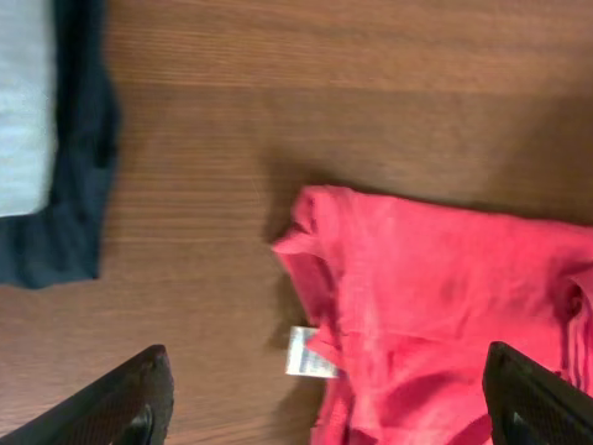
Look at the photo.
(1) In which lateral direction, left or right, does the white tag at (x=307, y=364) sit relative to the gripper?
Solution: Left.
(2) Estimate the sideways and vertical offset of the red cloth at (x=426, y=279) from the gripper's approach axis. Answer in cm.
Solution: 7.1 centimeters to the right, 9.5 centimeters down.
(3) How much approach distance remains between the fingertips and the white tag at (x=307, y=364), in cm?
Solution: About 14.8 centimeters.
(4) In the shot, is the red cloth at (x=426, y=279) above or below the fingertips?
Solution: Above.
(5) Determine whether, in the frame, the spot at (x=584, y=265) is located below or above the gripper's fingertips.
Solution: Above.
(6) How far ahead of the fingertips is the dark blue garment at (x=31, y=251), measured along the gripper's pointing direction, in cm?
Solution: About 12.2 centimeters.
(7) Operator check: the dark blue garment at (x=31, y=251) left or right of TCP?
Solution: Left.
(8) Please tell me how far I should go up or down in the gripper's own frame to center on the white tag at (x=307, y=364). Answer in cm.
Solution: 15.0 centimeters down.
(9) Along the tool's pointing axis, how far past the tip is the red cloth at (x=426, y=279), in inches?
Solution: About 7.0 inches.
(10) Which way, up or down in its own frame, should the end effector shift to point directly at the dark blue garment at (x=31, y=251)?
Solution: Down.
